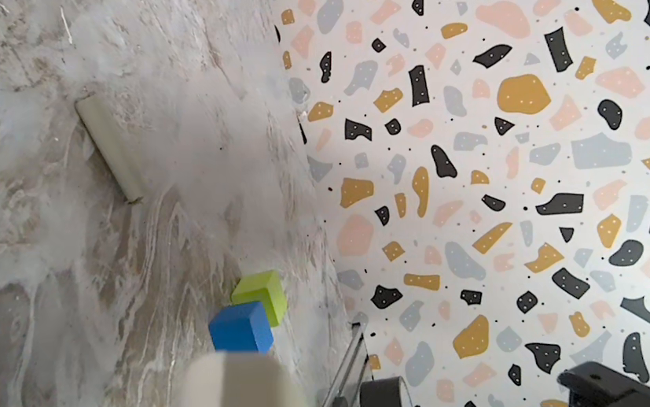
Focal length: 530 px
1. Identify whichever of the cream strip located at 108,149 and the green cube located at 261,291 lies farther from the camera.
green cube
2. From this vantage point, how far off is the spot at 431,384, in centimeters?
81.4
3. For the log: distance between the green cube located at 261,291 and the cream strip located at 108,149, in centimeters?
15.7
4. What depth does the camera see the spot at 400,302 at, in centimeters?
80.3
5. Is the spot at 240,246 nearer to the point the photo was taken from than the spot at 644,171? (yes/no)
yes
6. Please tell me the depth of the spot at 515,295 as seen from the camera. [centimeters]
78.3
